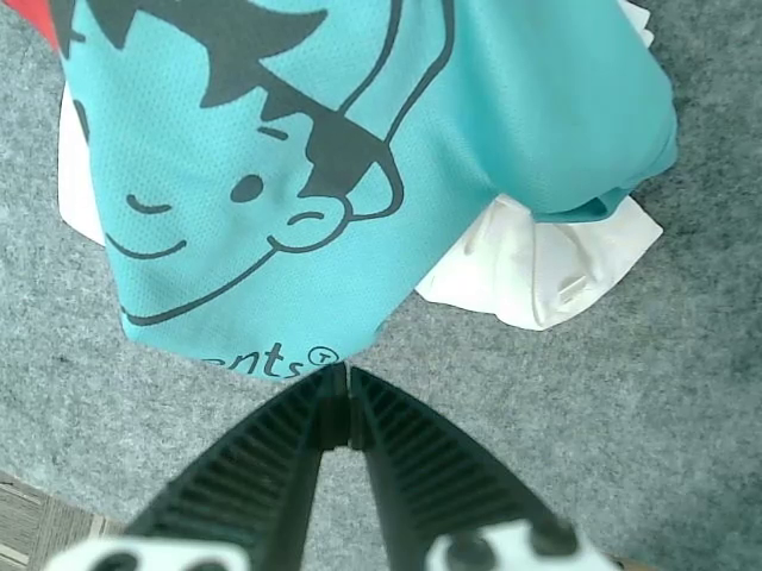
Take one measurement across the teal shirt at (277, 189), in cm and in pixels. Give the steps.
True span ≈ 22.1 cm
Opposite edges: (58, 189), (631, 189)
Span in the image = 631 − 58 = 573 px
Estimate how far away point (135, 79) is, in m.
0.118
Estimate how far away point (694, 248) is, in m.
0.229
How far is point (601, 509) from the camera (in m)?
0.252
